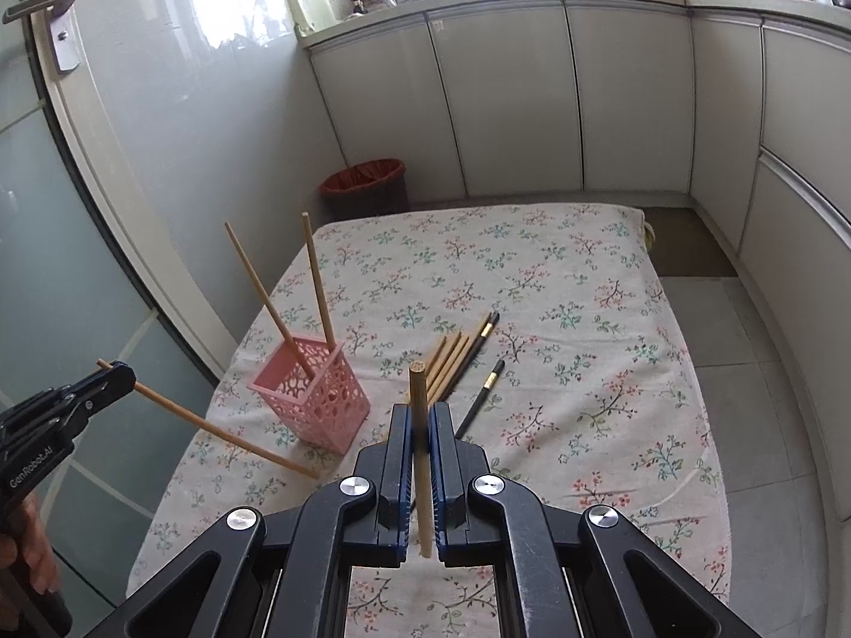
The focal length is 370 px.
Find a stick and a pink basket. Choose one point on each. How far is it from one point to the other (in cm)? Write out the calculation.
Stick: at (266, 300), depth ~ 34.0 cm
Pink basket: at (325, 411), depth ~ 32.7 cm
Gap in the image plane ~ 12.2 cm
Depth gap = 34.0 - 32.7 = 1.3 cm
Distance = sqrt(gap in the image plane**2 + depth gap**2) = sqrt(12.2**2 + 1.3**2) = 12.3 cm
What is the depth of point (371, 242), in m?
0.64
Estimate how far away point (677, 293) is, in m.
0.80
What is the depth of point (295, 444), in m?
0.38
